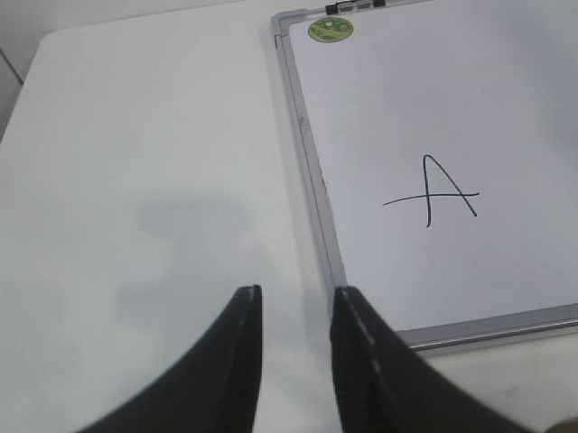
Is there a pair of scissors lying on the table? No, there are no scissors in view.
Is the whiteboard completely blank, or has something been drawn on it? Something has been drawn on the whiteboard in dark marker.
Relative to my fingertips, how far to the side is the board at (136, 180), in centimetres? Just about 15.1 centimetres to the left.
Looking down the gripper's axis, how far ahead of the tips is the board at (136, 180), in centimetres? Approximately 30.6 centimetres.
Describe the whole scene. A whiteboard with a grey frame lies on a pale, slightly shiny table, with a dark letter A-like mark on it and a small green oval with a yellowish patch near its top edge. Two dark gripper fingers reach in from the bottom of the view. The left side of the table is mostly empty, and a small part of a brownish object shows at the bottom right corner.
